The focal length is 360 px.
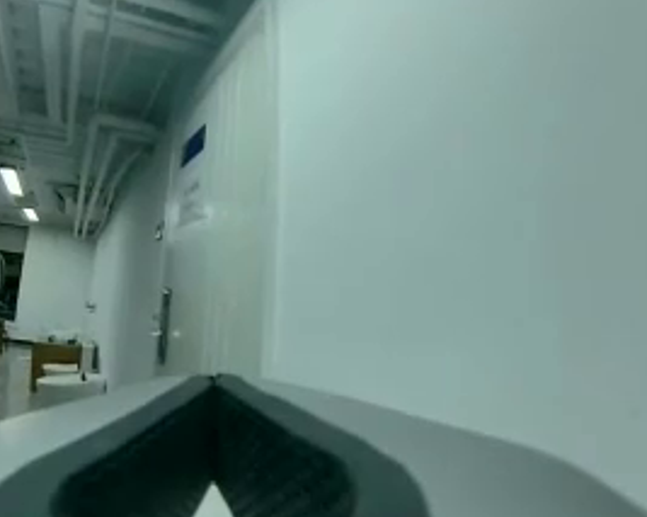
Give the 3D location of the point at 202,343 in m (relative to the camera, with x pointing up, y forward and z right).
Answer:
(-0.269, 1.095, -0.360)

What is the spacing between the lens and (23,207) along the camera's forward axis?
255.5cm

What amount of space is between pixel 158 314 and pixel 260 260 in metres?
0.873

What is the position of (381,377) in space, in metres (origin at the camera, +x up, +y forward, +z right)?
(-0.173, 0.557, 0.088)

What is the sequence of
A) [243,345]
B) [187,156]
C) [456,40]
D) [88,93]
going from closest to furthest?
[456,40], [243,345], [187,156], [88,93]

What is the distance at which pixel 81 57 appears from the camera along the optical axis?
124.8 cm

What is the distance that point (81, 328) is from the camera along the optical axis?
2935 mm

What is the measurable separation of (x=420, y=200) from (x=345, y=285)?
0.632ft

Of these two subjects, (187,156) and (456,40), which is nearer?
(456,40)

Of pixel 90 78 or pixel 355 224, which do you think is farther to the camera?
pixel 90 78

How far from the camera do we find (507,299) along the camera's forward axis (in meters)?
0.424

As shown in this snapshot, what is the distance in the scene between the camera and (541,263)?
15.56 inches

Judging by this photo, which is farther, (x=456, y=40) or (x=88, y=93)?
(x=88, y=93)

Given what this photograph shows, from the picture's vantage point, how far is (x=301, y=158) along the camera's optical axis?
76.1 centimetres

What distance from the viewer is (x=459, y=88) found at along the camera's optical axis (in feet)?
1.554

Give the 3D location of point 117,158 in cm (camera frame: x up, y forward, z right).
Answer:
(68.4, 224.4, -142.3)

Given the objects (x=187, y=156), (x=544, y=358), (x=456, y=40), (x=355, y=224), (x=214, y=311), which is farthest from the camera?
(x=187, y=156)

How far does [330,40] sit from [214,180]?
612 millimetres

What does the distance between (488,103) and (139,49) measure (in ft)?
5.415

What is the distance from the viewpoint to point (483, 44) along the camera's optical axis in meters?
0.441

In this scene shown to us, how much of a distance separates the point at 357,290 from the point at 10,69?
2120 millimetres

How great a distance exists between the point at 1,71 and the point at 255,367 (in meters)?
1.975

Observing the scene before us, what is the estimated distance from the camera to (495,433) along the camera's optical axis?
0.415 meters
